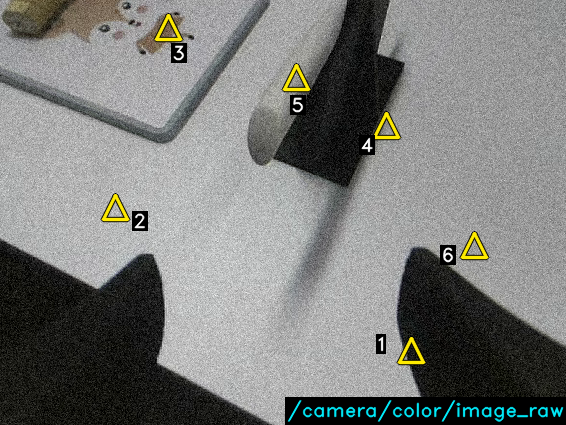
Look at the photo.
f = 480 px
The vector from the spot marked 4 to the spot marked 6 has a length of 13.5 centimeters.
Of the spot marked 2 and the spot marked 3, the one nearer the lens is the spot marked 2.
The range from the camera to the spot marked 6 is 38.6 centimeters.
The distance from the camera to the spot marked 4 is 44.2 centimeters.
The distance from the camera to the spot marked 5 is 26.4 centimeters.
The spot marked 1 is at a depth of 11.5 centimeters.
